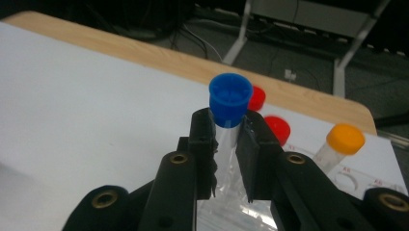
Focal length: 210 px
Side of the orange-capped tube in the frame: right.
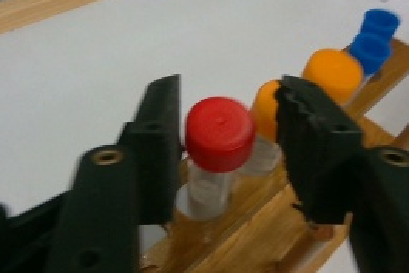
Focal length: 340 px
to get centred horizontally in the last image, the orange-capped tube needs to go left.
